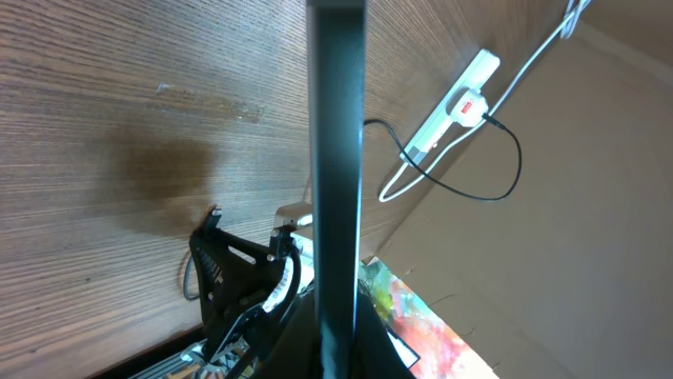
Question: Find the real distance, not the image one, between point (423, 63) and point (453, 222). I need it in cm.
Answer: About 62.7 cm.

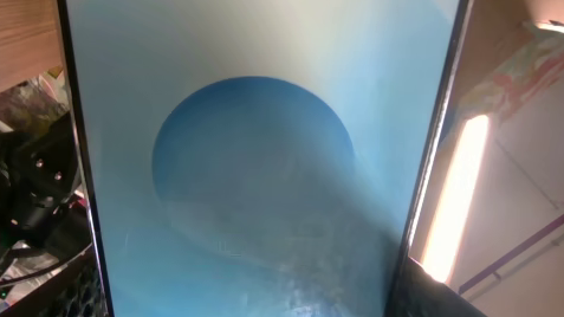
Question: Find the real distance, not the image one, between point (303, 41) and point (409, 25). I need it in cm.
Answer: About 1.9 cm.

